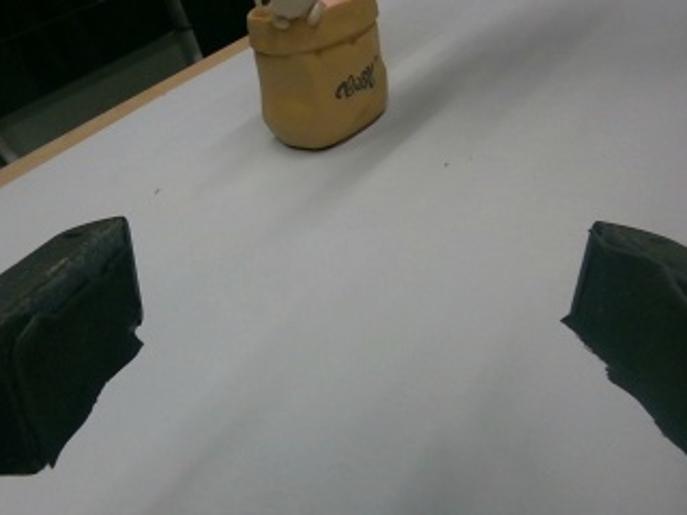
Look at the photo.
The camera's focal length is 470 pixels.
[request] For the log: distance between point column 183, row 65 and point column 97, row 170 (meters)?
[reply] around 1.65 meters
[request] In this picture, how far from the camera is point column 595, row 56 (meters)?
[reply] around 0.32 meters
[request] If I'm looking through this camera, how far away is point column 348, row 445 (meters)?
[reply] around 0.15 meters
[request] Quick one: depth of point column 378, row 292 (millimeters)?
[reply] around 193 millimeters
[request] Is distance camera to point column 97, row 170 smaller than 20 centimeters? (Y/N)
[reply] N
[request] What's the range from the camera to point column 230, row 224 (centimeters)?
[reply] around 25 centimeters
